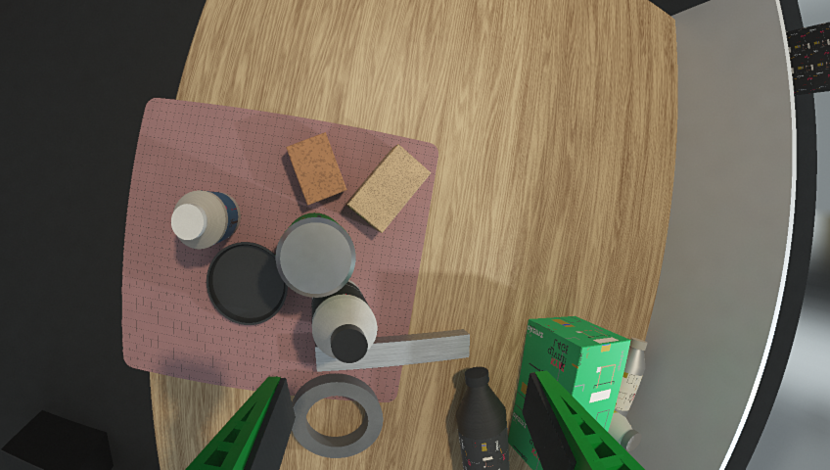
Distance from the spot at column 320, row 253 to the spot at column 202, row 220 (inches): 4.1 inches
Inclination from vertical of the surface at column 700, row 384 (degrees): 0 deg
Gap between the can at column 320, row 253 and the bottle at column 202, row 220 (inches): 2.1 inches
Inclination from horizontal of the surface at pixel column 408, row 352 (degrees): 0 deg
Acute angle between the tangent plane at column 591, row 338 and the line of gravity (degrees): 0 deg
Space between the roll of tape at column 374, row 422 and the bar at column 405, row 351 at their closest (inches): 0.5 inches
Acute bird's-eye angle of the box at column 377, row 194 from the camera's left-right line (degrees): 50 deg
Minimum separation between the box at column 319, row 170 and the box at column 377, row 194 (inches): 0.4 inches
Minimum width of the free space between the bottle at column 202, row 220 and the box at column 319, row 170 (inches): 2.9 inches
